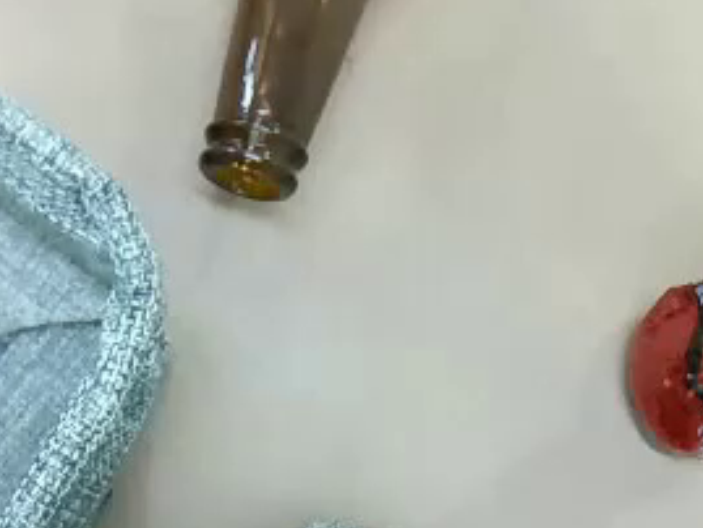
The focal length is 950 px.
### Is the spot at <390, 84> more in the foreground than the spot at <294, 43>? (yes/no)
No.

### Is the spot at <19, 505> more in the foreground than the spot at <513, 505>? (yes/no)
Yes.

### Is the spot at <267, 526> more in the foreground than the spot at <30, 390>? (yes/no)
No.

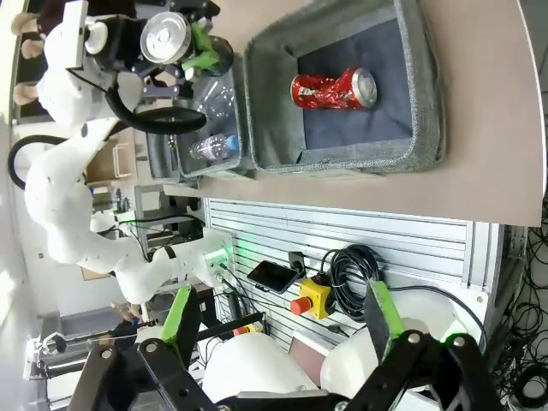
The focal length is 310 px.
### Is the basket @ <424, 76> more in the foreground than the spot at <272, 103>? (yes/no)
Yes.

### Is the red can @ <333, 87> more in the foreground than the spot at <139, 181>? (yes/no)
Yes.

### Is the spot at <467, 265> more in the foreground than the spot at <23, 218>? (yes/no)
Yes.

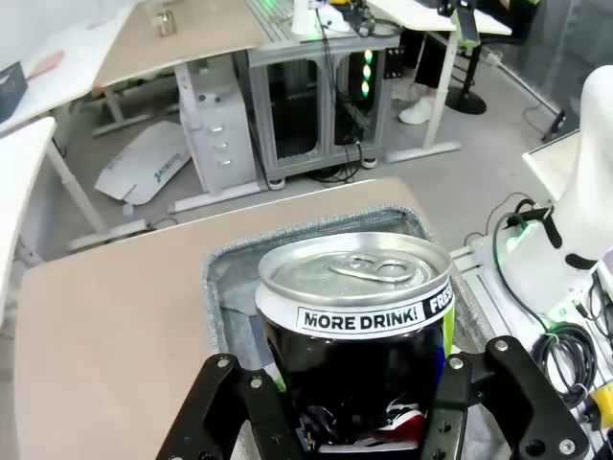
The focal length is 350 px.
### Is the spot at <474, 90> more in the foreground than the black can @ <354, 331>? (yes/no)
No.

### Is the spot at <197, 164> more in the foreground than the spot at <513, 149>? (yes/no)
Yes.

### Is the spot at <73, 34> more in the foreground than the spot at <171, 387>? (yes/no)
No.

